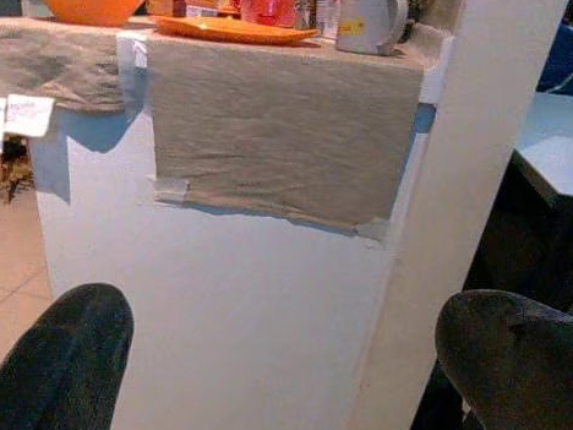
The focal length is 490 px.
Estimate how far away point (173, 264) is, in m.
0.767
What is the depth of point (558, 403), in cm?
7.1
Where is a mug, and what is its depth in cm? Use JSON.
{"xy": [372, 14], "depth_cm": 61.9}
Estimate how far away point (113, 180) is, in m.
0.721
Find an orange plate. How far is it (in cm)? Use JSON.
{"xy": [205, 28], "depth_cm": 59.7}
